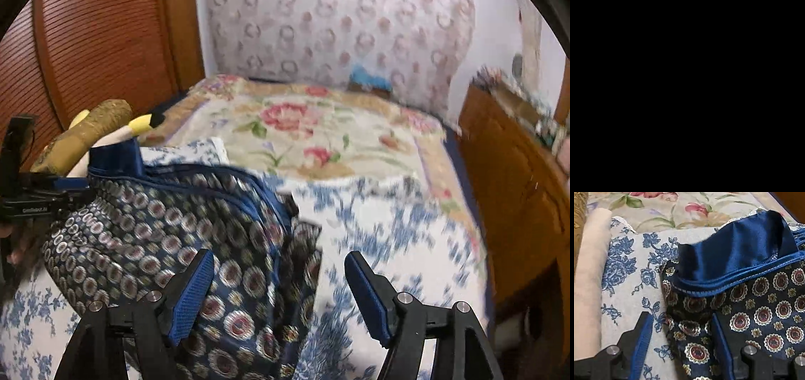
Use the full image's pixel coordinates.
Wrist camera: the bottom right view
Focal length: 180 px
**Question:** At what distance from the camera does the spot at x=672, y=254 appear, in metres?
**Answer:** About 0.172 m.

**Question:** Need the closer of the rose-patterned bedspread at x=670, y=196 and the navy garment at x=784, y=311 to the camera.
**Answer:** The navy garment.

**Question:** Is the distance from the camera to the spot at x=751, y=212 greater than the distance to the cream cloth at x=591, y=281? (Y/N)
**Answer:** Y.

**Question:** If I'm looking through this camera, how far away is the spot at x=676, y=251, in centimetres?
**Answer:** About 17.4 cm.

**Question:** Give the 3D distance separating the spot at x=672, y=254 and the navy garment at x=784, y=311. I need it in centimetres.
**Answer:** About 11.8 cm.

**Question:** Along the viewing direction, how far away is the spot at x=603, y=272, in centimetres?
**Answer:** About 14.9 cm.

